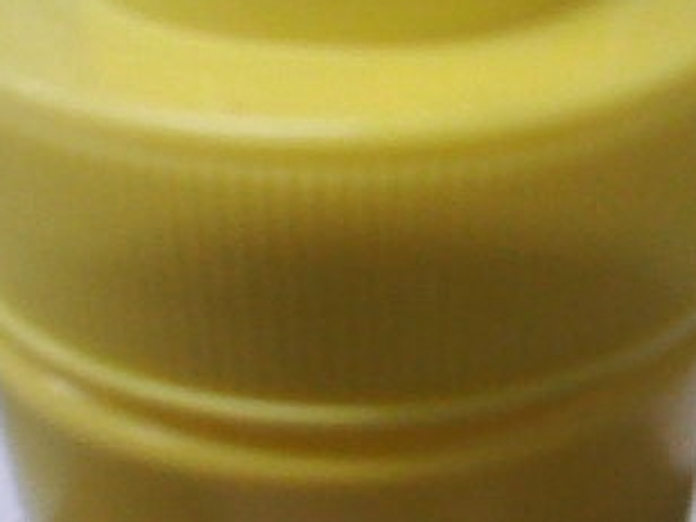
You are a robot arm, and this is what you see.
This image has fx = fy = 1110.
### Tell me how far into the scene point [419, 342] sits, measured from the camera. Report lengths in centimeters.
About 6.7 cm

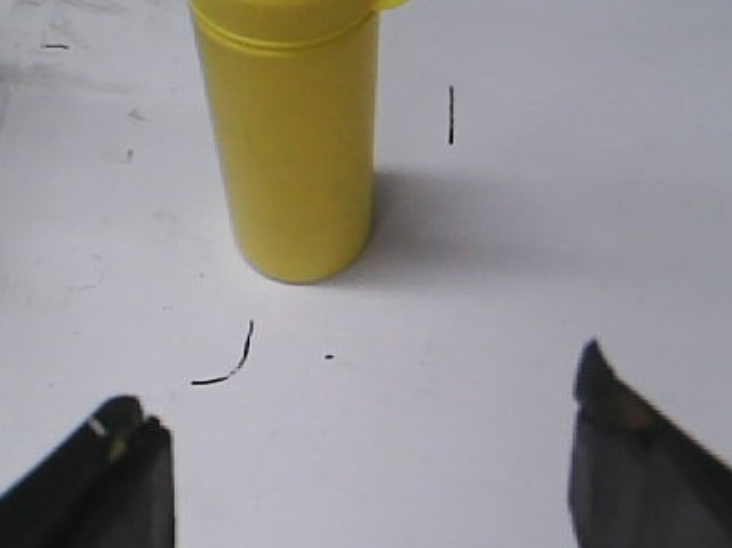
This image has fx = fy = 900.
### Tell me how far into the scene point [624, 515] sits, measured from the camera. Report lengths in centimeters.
About 9.8 cm

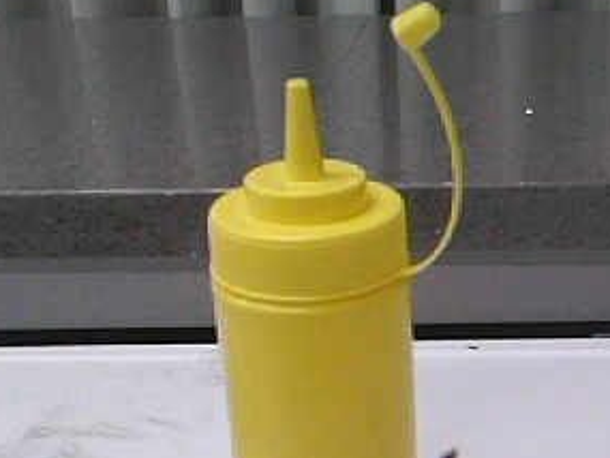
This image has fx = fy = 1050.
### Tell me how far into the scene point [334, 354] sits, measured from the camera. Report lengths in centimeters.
About 31.0 cm

